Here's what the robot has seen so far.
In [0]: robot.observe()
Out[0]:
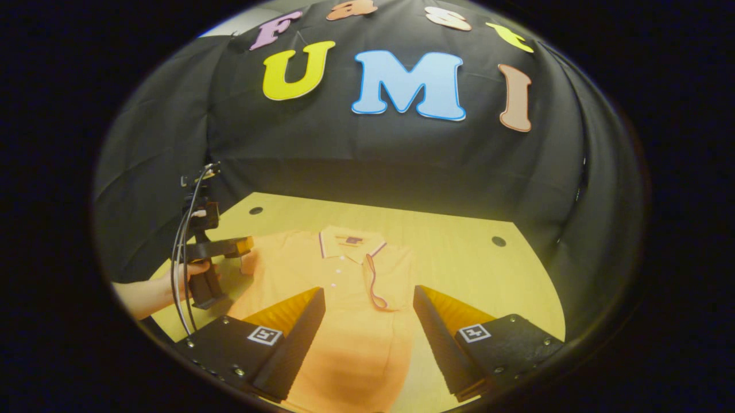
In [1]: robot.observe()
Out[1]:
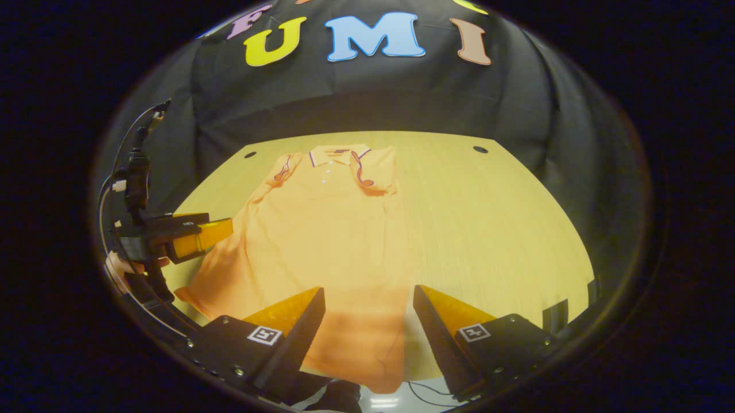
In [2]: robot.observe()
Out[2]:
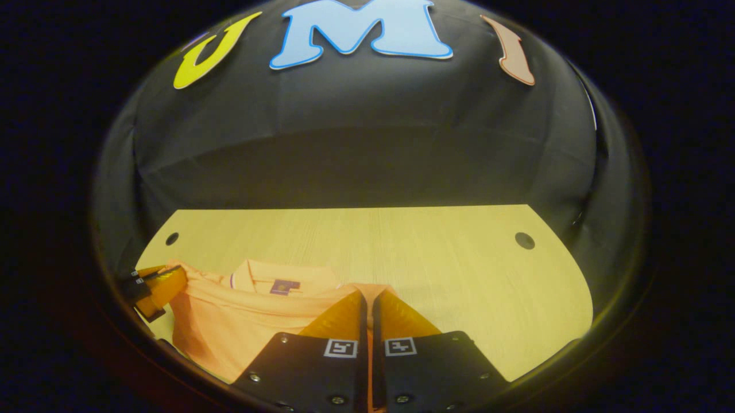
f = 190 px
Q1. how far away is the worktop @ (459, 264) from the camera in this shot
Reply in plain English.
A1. Maybe 9.7 in.

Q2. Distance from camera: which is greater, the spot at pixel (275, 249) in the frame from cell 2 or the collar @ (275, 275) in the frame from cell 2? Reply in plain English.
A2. The spot at pixel (275, 249) in the frame from cell 2, by depth.

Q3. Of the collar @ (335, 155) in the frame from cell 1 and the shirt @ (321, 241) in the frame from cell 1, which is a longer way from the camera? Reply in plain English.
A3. My answer is the collar.

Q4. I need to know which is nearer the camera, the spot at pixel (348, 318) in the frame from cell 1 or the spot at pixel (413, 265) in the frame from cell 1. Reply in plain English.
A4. The spot at pixel (348, 318) in the frame from cell 1 is closer.

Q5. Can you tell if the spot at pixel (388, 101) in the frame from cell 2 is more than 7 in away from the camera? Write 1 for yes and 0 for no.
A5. 1

